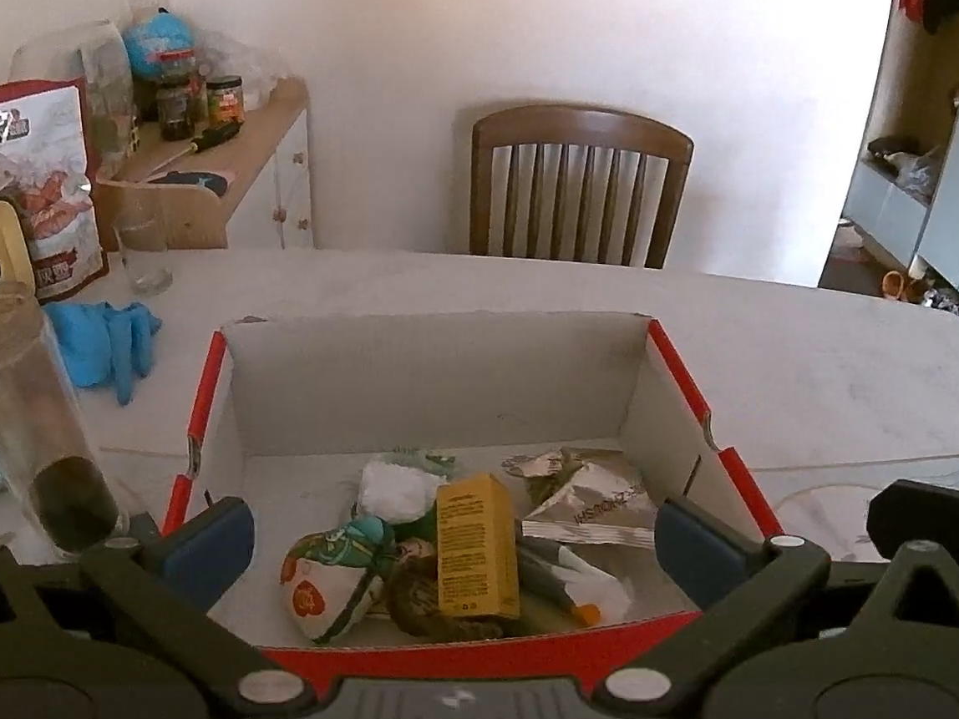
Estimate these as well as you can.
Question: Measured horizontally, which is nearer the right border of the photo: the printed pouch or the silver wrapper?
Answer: The silver wrapper

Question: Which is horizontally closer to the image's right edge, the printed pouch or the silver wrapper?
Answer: The silver wrapper

